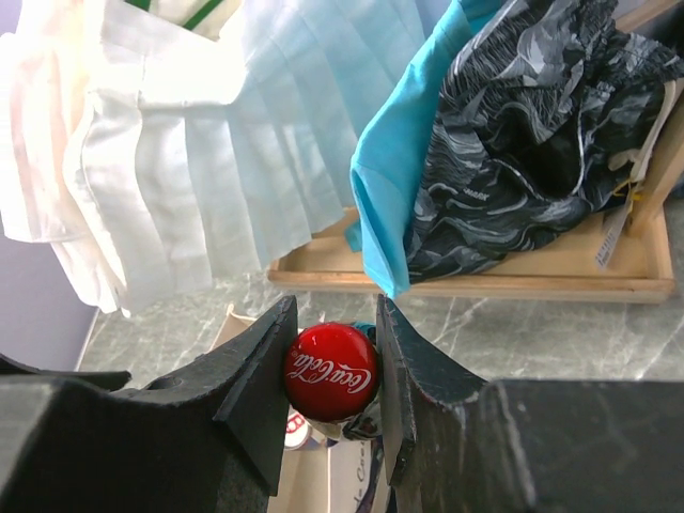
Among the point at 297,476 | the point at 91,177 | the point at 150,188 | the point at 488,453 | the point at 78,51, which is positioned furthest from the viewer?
the point at 297,476

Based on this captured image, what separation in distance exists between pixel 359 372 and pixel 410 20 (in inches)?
18.82

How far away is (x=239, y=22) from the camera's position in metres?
0.361

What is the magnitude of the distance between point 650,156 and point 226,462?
1.821 feet

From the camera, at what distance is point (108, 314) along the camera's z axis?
0.854m

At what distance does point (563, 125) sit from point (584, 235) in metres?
0.355

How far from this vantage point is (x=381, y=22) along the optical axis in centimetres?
46.0

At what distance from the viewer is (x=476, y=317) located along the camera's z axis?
2.027 feet

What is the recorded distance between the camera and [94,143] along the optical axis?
381 mm

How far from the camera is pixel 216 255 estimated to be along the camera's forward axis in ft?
1.773

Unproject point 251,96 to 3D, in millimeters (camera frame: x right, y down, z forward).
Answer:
(-100, -161, 426)

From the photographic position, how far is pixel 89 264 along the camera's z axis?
454 millimetres

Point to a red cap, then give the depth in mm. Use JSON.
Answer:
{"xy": [331, 371], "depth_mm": 116}

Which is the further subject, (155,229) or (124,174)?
(155,229)

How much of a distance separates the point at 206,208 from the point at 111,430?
46.9 cm

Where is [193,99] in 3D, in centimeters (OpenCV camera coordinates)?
(-14.2, -14.1, 38.0)

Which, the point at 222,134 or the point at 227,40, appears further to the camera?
the point at 222,134

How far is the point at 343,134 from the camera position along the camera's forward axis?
521 mm
